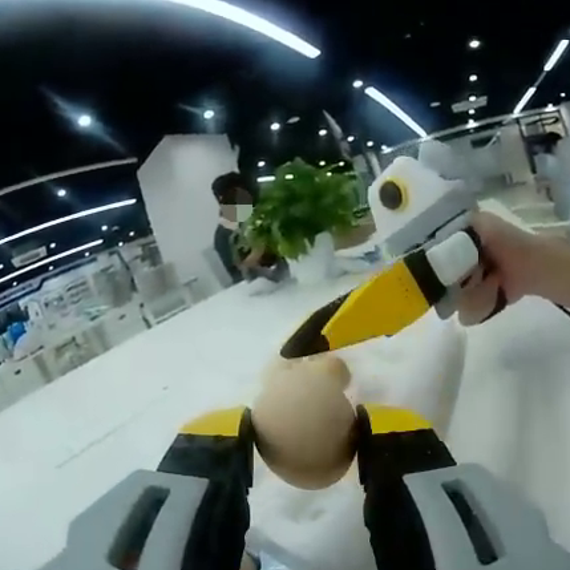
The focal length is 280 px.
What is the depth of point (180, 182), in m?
3.04
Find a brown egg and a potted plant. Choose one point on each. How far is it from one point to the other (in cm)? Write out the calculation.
Brown egg: pixel (303, 416), depth ~ 8.8 cm
Potted plant: pixel (308, 203), depth ~ 67.9 cm
Offset in the image plane ~ 22.7 cm
Depth offset = 67.9 - 8.8 = 59.1 cm
Distance = sqrt(offset in the image plane**2 + depth offset**2) = sqrt(22.7**2 + 59.1**2) = 63.3 cm
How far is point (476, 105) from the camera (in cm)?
408.0
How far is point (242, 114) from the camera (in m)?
3.51
